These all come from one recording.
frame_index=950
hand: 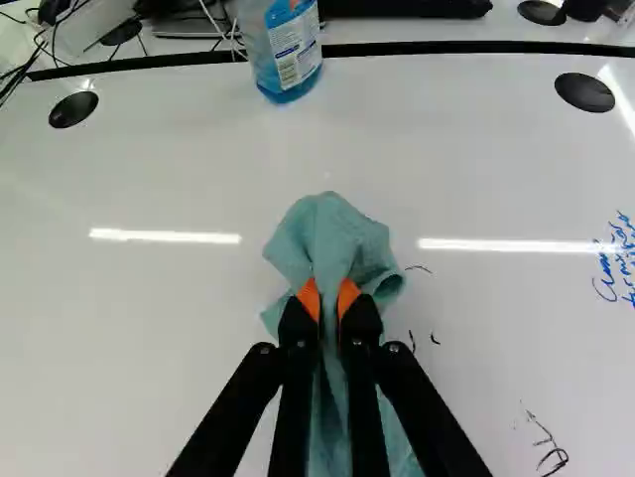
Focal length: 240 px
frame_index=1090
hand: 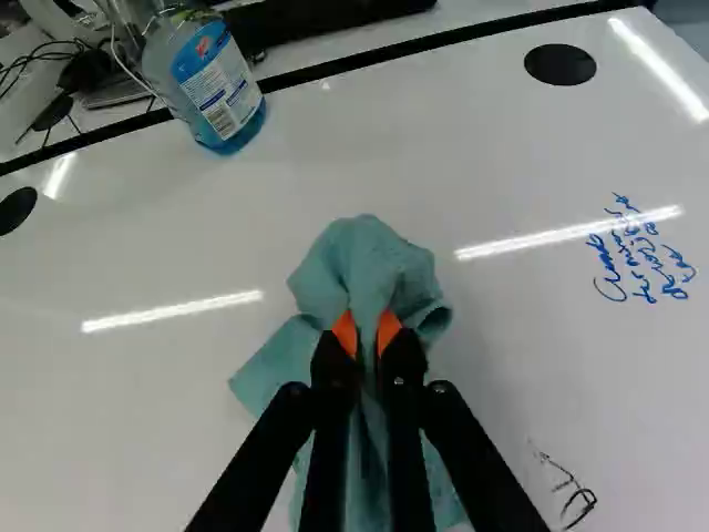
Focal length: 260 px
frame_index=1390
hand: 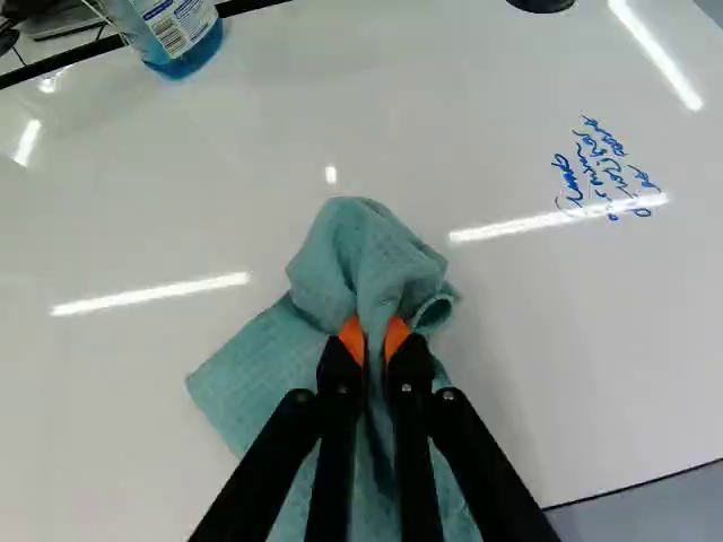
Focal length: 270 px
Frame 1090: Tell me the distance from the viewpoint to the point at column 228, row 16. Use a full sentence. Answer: The camera is 429 millimetres from the point at column 228, row 16.
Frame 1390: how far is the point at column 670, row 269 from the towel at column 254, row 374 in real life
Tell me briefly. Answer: roughly 317 millimetres
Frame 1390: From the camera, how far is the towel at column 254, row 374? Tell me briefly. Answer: I'd say 160 millimetres.
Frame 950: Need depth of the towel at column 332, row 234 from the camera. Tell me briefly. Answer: Estimated at 151 millimetres.
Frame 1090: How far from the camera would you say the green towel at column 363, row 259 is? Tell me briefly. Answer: Maybe 146 millimetres.
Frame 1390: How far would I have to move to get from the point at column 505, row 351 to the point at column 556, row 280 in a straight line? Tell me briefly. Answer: Approximately 72 millimetres.
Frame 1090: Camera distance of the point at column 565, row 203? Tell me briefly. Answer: 271 millimetres.
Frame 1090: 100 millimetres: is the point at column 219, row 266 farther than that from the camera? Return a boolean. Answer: True
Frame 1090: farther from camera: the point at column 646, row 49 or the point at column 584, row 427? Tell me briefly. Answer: The point at column 646, row 49, it's more distant.
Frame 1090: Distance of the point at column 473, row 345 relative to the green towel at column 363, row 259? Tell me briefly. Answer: It's about 147 millimetres.
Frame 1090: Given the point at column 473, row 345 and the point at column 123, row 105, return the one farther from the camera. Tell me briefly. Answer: The point at column 123, row 105 is more distant.
